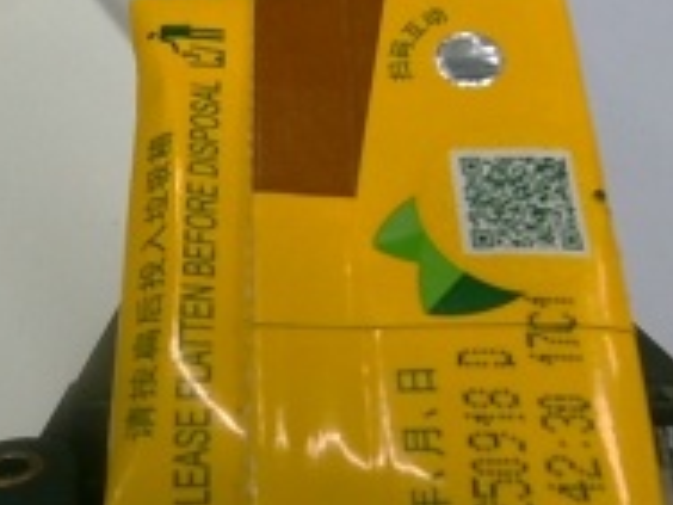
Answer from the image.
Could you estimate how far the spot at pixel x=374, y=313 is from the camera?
Close to 0.071 meters.
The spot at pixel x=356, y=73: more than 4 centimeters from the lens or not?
Yes
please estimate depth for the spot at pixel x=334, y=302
0.072 meters.
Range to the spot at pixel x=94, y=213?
Close to 0.288 meters.
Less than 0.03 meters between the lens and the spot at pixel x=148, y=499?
No
